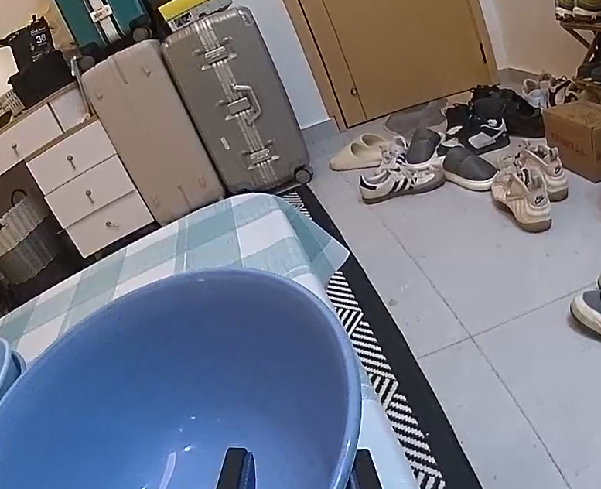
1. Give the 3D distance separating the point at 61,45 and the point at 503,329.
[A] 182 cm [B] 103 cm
A
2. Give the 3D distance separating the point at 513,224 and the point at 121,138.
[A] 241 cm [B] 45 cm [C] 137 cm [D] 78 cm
C
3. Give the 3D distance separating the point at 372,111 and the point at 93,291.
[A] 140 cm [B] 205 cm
B
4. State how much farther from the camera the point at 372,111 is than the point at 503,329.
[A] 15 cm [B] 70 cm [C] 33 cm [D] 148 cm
D
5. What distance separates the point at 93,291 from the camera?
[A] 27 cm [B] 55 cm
B
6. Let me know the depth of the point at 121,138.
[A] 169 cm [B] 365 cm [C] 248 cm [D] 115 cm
A
